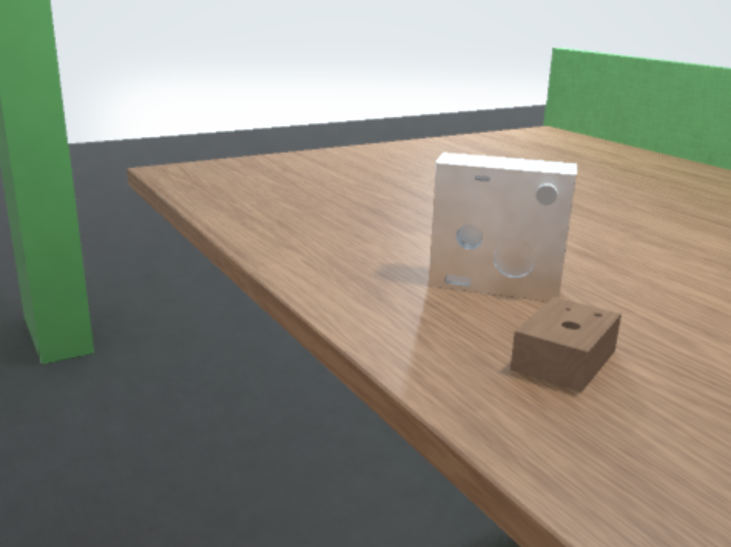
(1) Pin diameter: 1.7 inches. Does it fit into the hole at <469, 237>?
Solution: No.
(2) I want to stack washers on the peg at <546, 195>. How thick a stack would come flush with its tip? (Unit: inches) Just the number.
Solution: 0.3
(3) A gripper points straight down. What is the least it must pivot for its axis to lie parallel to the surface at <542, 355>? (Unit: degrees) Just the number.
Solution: 0
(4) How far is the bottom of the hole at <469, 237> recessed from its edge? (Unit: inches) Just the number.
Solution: 0.7
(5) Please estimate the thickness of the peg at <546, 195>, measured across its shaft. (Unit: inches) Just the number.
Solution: 0.7
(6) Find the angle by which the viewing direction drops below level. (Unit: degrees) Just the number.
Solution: 22
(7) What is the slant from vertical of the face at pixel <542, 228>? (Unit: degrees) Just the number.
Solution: 0
